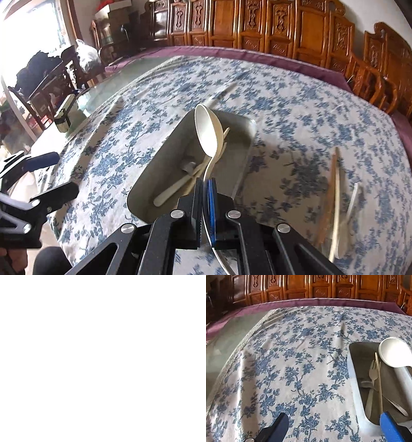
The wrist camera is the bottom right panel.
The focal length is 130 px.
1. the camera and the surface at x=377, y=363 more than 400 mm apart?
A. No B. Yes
A
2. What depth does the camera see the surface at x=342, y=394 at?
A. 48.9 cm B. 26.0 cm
B
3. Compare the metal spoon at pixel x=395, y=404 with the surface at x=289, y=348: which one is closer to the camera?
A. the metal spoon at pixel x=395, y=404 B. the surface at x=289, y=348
A
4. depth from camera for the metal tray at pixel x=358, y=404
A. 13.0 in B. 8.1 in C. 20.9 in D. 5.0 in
B
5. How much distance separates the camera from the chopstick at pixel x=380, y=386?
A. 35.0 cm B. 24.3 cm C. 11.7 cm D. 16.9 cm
B
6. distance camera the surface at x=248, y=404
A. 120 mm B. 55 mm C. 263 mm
C
